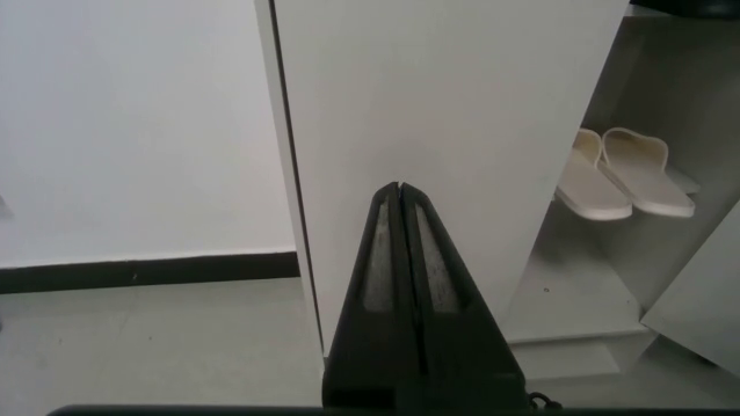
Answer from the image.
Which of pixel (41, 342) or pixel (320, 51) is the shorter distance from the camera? pixel (320, 51)
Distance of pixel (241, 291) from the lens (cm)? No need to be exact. 70 centimetres
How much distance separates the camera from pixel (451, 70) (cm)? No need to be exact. 25 centimetres
